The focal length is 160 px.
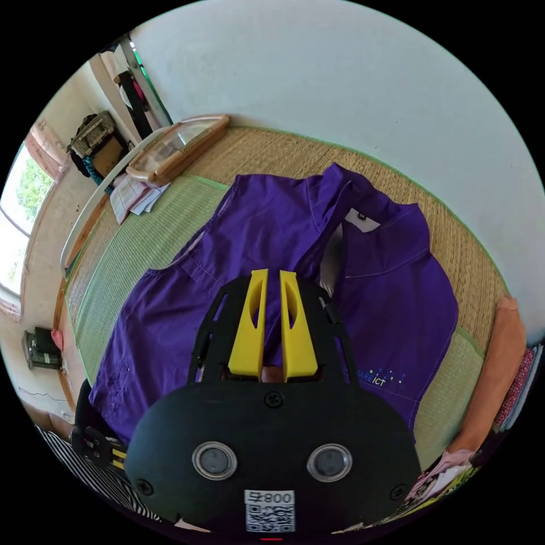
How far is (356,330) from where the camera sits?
20.2 cm

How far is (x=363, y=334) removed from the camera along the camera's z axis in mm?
202

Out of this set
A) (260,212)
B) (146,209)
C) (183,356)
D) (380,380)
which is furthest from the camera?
(146,209)

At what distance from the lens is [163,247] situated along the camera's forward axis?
12.37 inches

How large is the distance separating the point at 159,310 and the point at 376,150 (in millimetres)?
615

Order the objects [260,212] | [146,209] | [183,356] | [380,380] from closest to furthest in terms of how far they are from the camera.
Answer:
[380,380]
[183,356]
[260,212]
[146,209]

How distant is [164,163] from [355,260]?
0.55 m

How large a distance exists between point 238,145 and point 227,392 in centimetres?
56.8

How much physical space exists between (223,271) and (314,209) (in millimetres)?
193

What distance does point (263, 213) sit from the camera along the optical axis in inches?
11.33

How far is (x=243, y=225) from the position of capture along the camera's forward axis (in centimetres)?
28.6

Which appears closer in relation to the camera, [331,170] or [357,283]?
[357,283]

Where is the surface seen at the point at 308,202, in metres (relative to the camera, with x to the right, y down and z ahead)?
(0.062, -0.136, 0.272)

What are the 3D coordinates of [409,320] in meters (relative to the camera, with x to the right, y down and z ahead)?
(0.217, 0.070, 0.197)

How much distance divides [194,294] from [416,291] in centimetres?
38.3

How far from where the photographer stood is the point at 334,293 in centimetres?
22.9

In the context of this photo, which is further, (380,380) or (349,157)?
(349,157)

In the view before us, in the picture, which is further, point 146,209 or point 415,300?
point 146,209

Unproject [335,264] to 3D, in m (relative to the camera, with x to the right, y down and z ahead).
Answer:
(0.095, -0.020, 0.242)

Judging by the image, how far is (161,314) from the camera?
0.25 metres

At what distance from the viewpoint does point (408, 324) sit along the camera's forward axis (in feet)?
0.65

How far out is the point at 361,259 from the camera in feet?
0.72

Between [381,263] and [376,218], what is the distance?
10.0 centimetres
